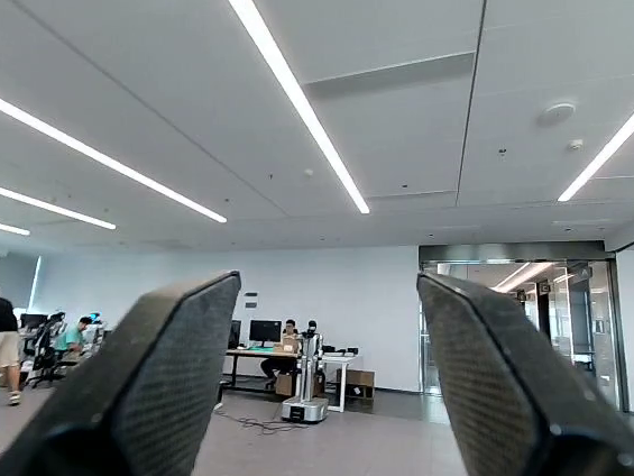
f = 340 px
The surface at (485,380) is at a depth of 60 mm.
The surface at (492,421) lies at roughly 58 mm from the camera.
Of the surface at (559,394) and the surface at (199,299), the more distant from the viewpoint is the surface at (199,299).
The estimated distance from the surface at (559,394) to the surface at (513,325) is 14 mm.
